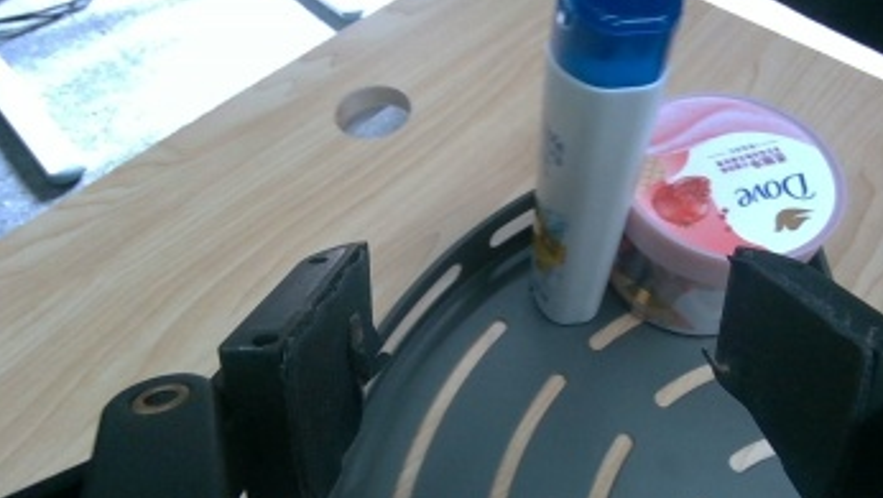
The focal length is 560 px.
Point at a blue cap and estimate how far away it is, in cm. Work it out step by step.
Position in the image: (616, 26)
Opposite edges: (555, 24), (675, 24)
Span in the image = 675 - 555 = 120 px
True span: about 3.3 cm
Depth = focal length * true span / span in the image = 560 * 3.3 / 120 = 15.4 cm
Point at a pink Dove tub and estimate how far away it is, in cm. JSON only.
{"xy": [736, 210], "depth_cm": 22.6}
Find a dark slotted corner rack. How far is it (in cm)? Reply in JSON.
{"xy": [532, 458], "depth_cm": 24.3}
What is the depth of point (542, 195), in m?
0.216
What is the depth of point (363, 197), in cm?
32.7
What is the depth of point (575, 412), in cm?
25.4
